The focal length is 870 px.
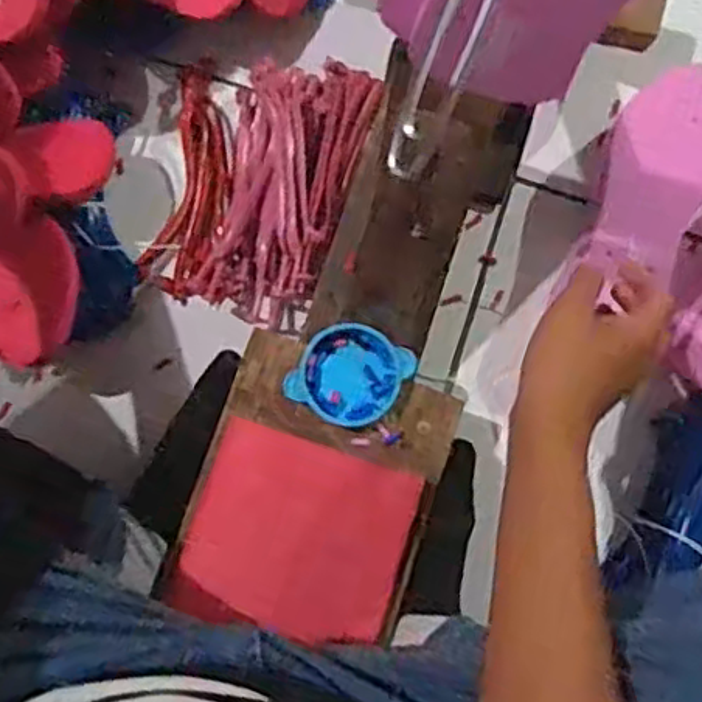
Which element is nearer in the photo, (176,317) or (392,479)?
(392,479)

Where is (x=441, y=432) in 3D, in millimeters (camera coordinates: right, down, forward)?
(65, 57, 648)

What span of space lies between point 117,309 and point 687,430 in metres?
0.47

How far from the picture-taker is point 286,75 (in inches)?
27.77

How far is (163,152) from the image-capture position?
2.452 ft

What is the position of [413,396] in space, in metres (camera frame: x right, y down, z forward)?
(0.045, 0.031, 0.646)

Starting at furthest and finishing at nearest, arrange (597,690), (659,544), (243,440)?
1. (659,544)
2. (243,440)
3. (597,690)

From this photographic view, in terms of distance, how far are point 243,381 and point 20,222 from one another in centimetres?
20.5

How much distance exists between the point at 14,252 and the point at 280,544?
28.8 cm

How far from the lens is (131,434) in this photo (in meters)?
0.72

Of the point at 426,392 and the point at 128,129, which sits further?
the point at 128,129

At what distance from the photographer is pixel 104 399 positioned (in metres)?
0.73

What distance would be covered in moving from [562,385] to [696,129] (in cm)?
31.9

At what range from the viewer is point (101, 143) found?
27.07 inches

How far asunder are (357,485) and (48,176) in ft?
1.08

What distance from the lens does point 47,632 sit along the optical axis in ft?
1.44

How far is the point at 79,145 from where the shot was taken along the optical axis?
0.68m

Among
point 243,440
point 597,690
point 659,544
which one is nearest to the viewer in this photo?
point 597,690

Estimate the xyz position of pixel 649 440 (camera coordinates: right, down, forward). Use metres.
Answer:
(0.241, 0.069, 0.727)

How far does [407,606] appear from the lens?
25.16 inches

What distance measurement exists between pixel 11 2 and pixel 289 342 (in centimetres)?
31.5

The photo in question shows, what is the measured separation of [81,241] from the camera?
2.224ft

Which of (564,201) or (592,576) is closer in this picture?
(592,576)
